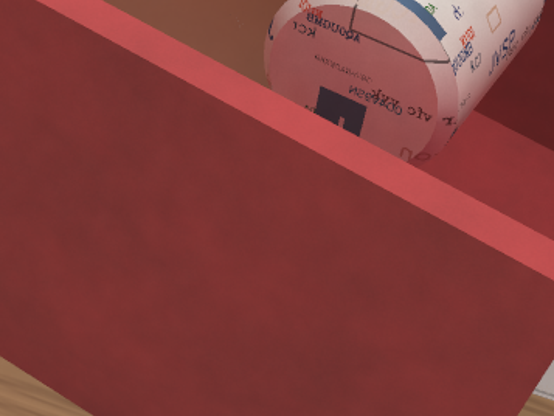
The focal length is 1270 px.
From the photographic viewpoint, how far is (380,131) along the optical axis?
516 mm

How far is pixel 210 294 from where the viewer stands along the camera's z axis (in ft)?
1.497

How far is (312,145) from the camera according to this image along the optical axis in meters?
0.384

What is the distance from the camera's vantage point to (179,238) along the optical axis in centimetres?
44.5

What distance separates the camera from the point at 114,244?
0.468 meters

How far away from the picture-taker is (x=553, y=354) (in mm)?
386

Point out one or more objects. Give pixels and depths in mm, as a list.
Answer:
- jar [413, 19]: 485 mm
